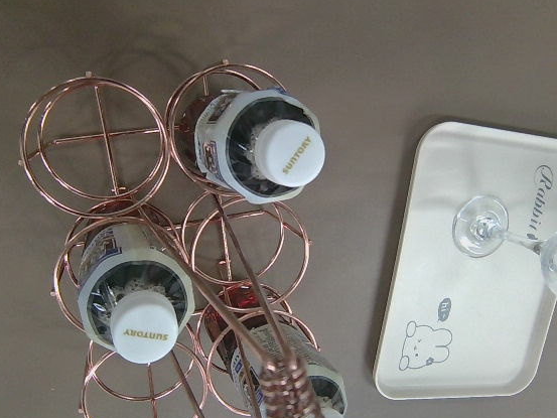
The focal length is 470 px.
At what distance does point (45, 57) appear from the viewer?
369mm

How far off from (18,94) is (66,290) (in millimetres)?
170

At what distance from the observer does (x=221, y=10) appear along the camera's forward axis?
39.9cm

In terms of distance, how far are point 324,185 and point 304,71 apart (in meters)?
0.11

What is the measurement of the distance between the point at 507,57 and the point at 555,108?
8.6cm

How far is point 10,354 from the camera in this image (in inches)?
16.08

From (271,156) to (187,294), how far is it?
0.10m

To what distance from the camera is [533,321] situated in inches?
22.39

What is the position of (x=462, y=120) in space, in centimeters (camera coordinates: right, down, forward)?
(18.9, -9.1, 48.6)

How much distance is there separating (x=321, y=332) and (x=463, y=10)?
0.35 meters

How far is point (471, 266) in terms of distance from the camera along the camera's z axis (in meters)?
0.53

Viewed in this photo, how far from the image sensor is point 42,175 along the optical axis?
15.22 inches

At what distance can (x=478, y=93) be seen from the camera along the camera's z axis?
485 millimetres

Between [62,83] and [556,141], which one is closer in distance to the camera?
[62,83]

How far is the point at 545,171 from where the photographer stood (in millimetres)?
526

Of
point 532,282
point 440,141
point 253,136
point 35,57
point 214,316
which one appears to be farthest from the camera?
point 532,282

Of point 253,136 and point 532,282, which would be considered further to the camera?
point 532,282

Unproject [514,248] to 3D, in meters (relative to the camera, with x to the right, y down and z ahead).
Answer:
(0.267, 0.045, 0.537)

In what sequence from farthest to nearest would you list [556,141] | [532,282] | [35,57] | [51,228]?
[532,282]
[556,141]
[51,228]
[35,57]

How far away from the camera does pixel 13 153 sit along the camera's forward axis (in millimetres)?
377

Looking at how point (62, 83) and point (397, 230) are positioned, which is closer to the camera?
point (62, 83)

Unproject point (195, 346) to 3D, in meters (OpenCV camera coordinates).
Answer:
(-0.081, 0.135, 0.453)

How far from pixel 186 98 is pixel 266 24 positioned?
95mm
